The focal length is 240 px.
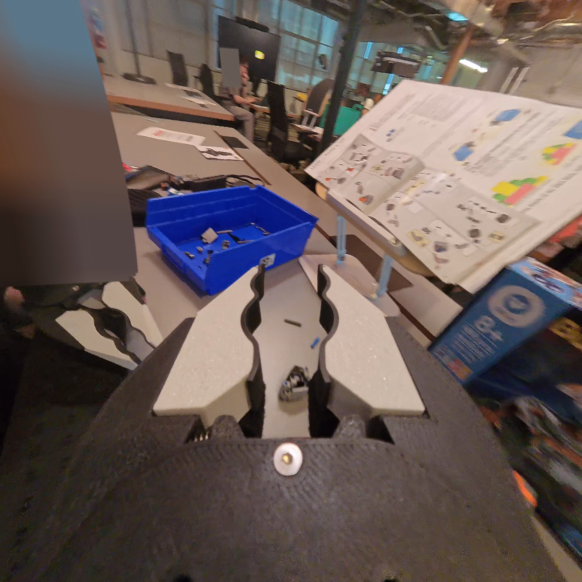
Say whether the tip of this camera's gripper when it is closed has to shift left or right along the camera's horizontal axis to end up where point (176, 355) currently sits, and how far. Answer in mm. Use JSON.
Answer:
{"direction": "left", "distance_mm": 36}

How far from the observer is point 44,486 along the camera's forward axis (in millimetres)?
214

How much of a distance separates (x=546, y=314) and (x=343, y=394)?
298 mm

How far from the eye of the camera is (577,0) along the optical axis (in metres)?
4.044

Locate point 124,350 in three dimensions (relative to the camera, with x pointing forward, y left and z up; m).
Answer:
(0.266, 0.181, -0.065)

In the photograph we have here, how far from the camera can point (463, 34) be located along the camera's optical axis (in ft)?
16.231

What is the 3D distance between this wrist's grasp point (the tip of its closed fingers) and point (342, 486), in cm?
11.9

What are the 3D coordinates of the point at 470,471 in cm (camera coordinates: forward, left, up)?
(5.1, -3.8, -3.8)

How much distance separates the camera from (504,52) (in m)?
4.889

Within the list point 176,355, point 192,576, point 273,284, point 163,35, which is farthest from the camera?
point 163,35

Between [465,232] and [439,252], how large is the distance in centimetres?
4.4

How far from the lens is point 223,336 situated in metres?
0.084

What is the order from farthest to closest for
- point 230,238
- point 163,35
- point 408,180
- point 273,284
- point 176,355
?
1. point 163,35
2. point 230,238
3. point 273,284
4. point 408,180
5. point 176,355

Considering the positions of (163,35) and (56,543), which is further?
(163,35)

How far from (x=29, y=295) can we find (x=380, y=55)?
254.7cm

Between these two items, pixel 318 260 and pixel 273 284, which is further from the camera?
pixel 318 260

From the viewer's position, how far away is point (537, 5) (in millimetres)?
4304

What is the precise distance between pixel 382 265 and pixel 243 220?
0.388m

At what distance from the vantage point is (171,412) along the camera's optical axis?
0.203 ft

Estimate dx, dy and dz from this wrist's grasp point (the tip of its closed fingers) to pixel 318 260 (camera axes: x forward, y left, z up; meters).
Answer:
(0.455, -0.069, 0.061)

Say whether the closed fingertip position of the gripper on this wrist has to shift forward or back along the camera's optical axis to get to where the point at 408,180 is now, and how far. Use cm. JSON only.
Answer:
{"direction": "forward", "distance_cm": 26.0}

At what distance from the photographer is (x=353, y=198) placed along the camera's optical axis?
0.444 meters

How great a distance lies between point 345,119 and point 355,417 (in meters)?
3.484

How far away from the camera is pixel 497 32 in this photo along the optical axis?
15.751ft

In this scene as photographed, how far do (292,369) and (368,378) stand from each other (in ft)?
0.944

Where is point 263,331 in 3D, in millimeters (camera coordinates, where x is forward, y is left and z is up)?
(416, 47, -69)

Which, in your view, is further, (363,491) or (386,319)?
(386,319)
